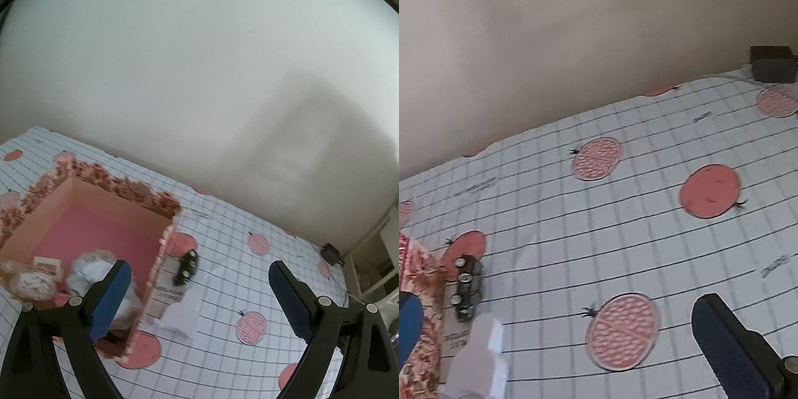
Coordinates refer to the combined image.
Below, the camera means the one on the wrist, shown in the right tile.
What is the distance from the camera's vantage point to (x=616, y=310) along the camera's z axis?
286mm

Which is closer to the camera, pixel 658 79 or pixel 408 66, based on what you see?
pixel 408 66

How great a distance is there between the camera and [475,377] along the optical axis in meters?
0.249

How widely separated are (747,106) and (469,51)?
0.413m

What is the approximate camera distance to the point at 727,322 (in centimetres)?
8.6

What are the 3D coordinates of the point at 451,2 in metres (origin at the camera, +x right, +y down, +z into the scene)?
(-0.203, -0.287, 0.377)

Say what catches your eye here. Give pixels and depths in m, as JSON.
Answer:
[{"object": "batteries", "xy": [466, 287], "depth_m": 0.308}, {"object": "box", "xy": [400, 266], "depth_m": 0.280}, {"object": "black power adapter", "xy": [772, 64], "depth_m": 0.393}, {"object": "tablecloth", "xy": [710, 249], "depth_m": 0.297}, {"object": "white paper", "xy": [480, 362], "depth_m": 0.259}]

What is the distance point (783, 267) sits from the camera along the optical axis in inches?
10.35

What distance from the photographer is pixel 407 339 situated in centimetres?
8.2

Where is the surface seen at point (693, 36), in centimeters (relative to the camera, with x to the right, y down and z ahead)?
(16.6, -26.6, 48.2)

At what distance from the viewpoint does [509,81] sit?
0.491m

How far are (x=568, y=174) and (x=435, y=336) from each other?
0.251 meters

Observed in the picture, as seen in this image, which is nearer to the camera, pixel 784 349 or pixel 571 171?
pixel 784 349

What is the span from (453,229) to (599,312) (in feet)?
0.758

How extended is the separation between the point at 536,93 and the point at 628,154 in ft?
0.706

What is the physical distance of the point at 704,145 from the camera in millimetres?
377

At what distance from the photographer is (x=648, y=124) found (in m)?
0.426

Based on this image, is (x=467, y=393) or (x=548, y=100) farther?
(x=548, y=100)
